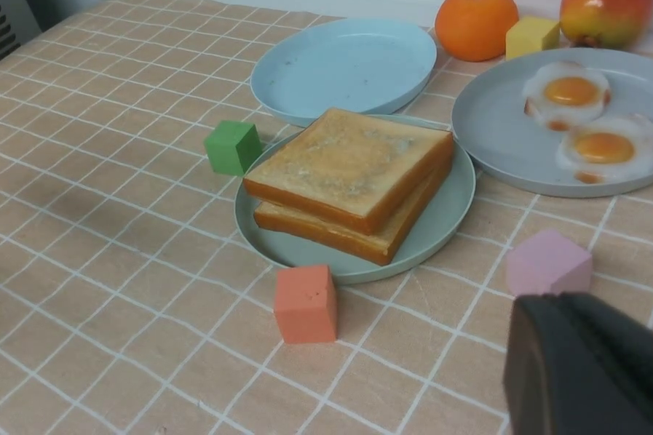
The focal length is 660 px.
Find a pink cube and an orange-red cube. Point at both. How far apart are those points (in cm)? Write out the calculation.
Pink cube: at (547, 264), depth ≈ 39.4 cm
Orange-red cube: at (306, 302), depth ≈ 41.0 cm
Offset across the image ≈ 14.6 cm
Depth offset = 41.0 − 39.4 = 1.6 cm
Straight-line distance = √(offset across the image² + depth offset²) = √(14.6² + 1.6²) = 14.7 cm
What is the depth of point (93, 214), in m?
0.585
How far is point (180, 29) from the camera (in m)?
0.854
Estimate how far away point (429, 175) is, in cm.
49.9
